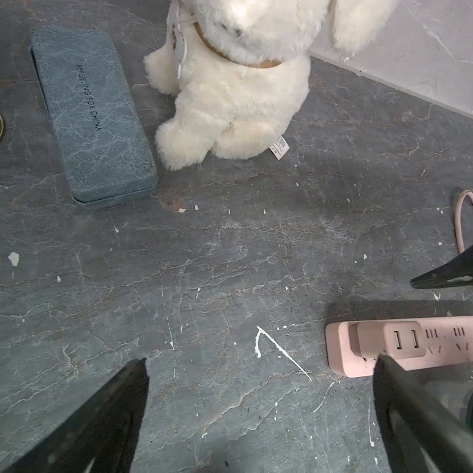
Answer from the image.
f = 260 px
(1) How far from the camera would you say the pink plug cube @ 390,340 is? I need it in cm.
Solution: The camera is 20.7 cm from the pink plug cube @ 390,340.
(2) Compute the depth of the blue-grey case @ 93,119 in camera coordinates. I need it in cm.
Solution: The depth is 22.4 cm.
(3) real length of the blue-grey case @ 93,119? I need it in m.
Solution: Looks like 0.161 m.
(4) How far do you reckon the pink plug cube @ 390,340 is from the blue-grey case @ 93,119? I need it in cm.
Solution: They're about 29.6 cm apart.
